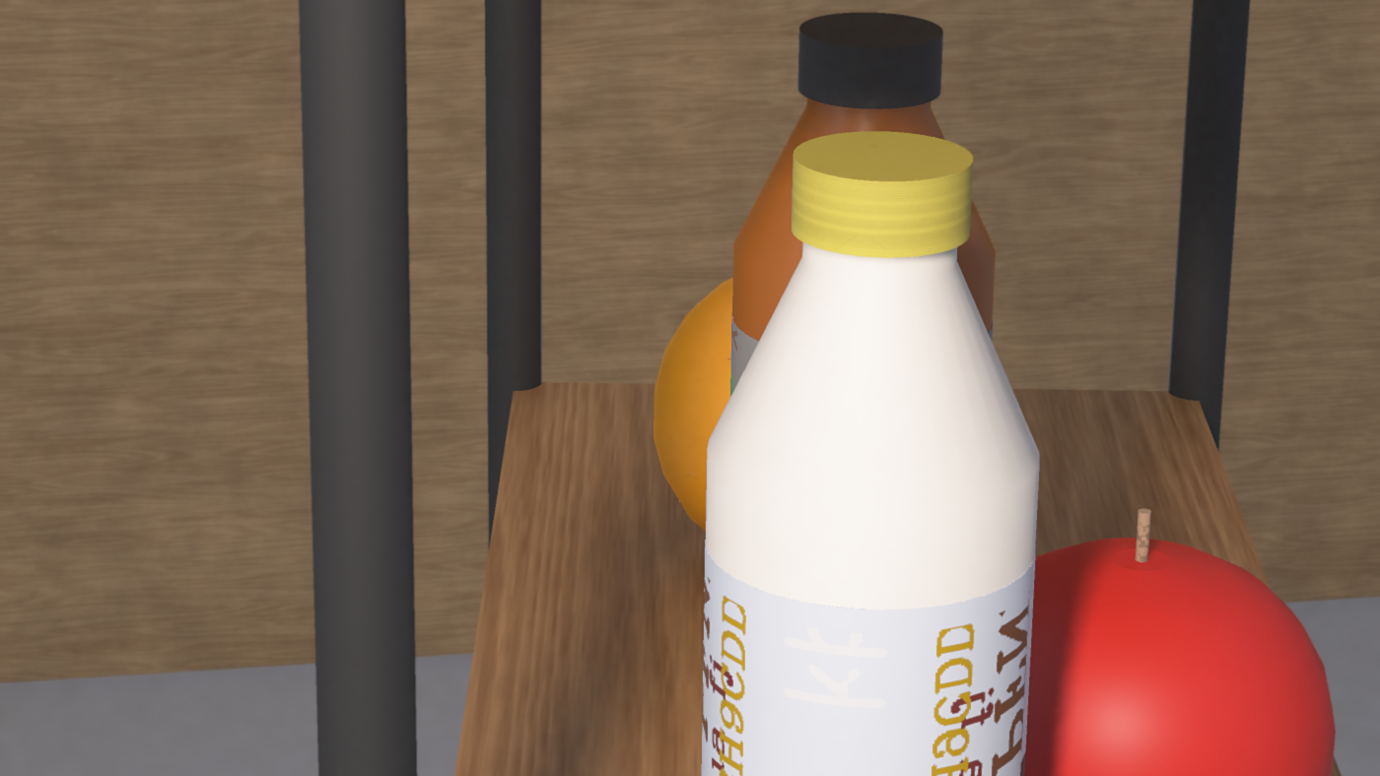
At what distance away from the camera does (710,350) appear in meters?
0.830

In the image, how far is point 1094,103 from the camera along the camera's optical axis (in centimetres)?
349.2

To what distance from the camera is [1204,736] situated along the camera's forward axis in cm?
65.4

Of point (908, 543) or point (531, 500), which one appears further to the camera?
point (531, 500)

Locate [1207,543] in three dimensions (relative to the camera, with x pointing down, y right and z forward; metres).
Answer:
(0.039, 0.130, 0.880)

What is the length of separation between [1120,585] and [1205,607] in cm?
1.7

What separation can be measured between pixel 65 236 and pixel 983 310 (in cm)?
269.6

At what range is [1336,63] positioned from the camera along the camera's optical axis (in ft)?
11.563

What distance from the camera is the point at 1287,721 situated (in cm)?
66.3

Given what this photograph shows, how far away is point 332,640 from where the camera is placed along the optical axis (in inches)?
20.93

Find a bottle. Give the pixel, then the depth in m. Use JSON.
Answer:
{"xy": [871, 495], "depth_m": 0.575}

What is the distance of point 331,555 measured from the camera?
52.7 centimetres

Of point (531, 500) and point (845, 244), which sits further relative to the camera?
point (531, 500)

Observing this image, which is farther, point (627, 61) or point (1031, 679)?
point (627, 61)

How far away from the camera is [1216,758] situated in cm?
65.5

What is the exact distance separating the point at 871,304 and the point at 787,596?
51 millimetres

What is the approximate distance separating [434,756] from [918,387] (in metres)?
2.809

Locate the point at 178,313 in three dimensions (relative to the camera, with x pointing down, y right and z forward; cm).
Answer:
(-7.2, -49.5, 339.6)
